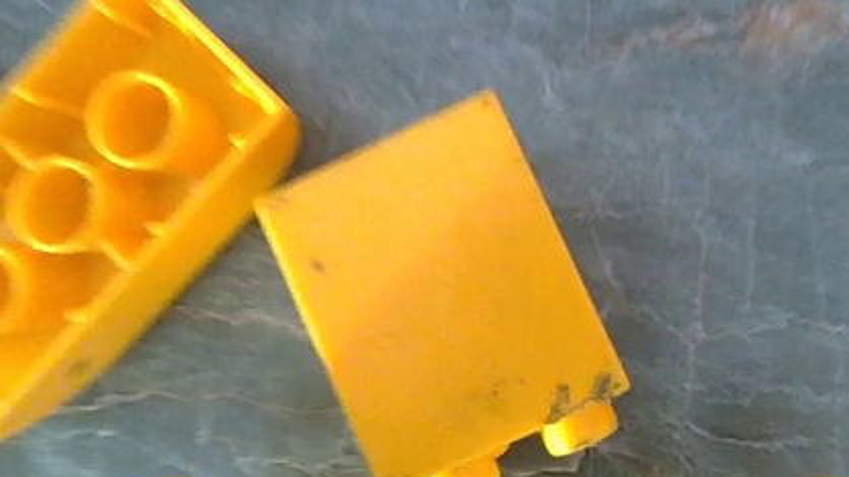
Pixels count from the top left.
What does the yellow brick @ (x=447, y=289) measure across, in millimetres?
31 mm
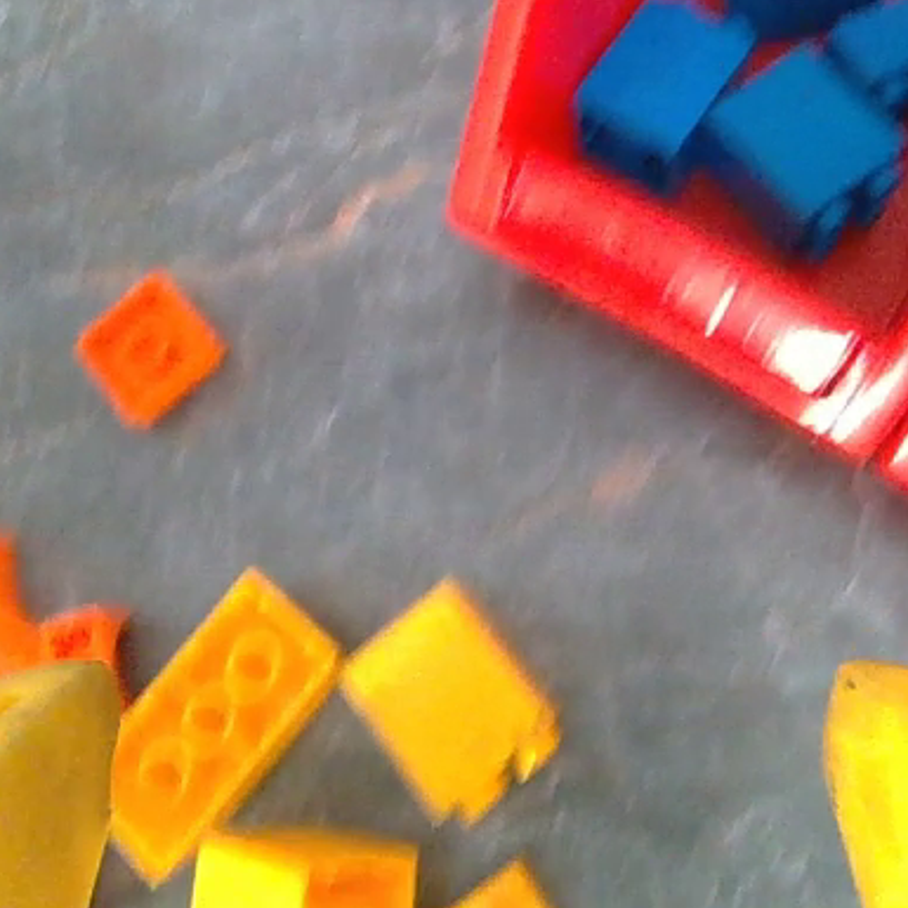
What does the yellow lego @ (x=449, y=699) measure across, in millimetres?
35 mm
